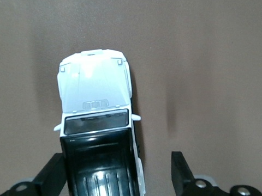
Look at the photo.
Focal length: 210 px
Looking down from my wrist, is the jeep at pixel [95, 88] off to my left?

Yes.

